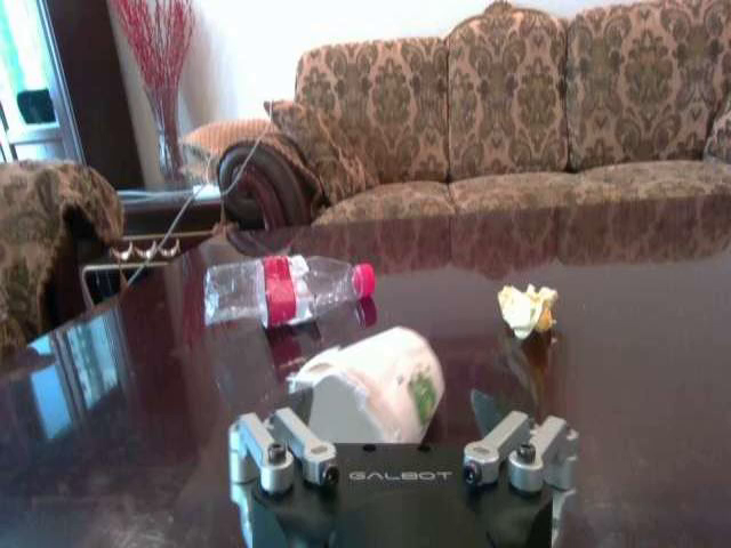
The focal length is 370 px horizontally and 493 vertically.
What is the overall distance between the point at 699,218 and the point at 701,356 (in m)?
0.457

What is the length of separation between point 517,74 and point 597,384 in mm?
1635

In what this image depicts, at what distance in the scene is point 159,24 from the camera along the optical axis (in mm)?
2081

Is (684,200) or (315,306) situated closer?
(315,306)

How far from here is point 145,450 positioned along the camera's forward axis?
258 millimetres

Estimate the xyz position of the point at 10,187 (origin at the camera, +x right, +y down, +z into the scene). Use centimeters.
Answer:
(-84.0, -16.0, 86.6)

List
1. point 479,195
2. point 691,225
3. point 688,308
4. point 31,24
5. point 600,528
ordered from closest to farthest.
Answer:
point 600,528 < point 688,308 < point 691,225 < point 479,195 < point 31,24

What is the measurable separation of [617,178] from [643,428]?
131.6 centimetres

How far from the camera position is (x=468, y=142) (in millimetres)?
1688

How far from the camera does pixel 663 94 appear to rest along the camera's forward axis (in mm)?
1520

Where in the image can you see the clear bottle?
[286,290]

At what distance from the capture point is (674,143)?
152.8 centimetres

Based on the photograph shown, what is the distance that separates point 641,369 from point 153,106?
2.384 metres

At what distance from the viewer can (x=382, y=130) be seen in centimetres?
173.7

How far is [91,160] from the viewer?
2006 millimetres

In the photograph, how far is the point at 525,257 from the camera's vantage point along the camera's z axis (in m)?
0.533

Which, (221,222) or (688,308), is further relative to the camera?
(221,222)

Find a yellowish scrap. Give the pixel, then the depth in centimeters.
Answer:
(525, 307), 33.9 centimeters

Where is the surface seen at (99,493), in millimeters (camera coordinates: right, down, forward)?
(-166, 100, 227)

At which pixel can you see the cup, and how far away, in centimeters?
(372, 381), 19.2 centimeters
